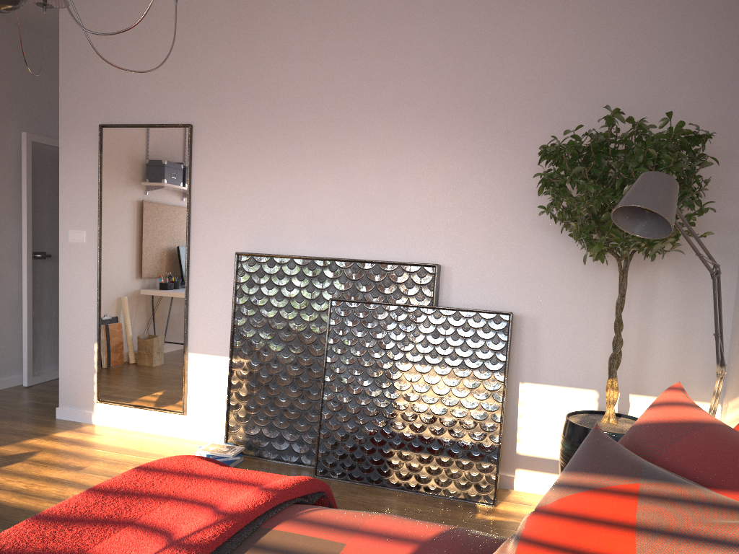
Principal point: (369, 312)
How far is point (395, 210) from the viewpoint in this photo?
366cm

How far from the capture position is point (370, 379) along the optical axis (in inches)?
140

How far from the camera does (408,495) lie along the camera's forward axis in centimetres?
344

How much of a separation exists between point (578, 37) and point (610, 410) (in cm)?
191

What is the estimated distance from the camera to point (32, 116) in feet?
17.4

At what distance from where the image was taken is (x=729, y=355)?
3.21 m

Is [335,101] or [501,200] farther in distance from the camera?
[335,101]

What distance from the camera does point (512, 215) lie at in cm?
347

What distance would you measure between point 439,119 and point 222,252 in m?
1.55

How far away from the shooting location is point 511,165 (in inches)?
136

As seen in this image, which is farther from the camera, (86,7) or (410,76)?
(86,7)

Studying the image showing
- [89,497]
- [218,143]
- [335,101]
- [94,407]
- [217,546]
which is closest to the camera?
[217,546]

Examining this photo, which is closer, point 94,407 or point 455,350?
point 455,350

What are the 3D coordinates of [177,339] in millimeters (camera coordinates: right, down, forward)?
(-1241, 177, 4138)

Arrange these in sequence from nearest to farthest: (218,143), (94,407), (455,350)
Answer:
(455,350) < (218,143) < (94,407)

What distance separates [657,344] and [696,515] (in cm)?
230

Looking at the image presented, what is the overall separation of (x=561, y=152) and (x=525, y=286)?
2.72 feet

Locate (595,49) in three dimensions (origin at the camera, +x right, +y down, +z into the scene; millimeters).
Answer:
(1158, -1350, 3281)

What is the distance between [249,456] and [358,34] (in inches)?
101

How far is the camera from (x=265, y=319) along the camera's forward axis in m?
3.84

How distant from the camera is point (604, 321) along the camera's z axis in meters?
3.38

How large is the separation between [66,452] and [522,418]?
269 centimetres

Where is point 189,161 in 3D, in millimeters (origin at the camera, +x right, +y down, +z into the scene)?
(-1124, -943, 3989)
